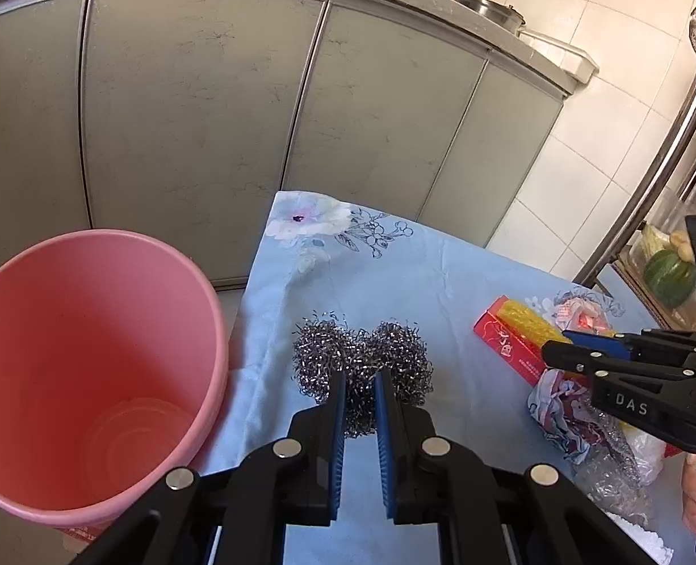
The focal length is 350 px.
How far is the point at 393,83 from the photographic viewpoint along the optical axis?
1.975 ft

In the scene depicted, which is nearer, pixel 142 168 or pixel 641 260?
pixel 641 260

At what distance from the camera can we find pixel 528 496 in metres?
0.058

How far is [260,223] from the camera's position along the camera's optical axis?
2.382 feet

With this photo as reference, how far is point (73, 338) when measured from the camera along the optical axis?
0.831 feet

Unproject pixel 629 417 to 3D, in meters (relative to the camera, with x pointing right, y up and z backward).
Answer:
(0.132, -0.063, -0.116)

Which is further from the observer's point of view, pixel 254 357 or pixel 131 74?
pixel 131 74

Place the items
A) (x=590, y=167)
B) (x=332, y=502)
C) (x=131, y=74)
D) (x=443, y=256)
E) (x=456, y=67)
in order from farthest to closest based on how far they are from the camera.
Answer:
(x=590, y=167), (x=456, y=67), (x=131, y=74), (x=443, y=256), (x=332, y=502)

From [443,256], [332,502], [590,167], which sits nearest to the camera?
[332,502]

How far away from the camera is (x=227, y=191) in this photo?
63.4 centimetres

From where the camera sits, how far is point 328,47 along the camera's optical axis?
0.506 metres

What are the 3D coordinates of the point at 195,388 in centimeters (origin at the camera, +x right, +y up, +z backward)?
(-14.6, -9.9, -30.1)

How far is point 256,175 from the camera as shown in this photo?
25.09 inches

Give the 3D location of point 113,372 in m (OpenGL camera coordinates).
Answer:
(-0.252, -0.094, -0.305)

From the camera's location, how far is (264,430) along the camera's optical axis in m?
0.171

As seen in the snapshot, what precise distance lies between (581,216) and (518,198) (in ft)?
0.774

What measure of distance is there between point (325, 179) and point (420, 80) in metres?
0.292

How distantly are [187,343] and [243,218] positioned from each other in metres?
0.476

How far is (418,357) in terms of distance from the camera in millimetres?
158

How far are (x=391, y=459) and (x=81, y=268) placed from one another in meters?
0.286

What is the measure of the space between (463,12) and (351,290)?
62.7cm

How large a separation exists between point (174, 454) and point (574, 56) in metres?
1.089

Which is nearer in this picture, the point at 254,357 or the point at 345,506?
the point at 345,506
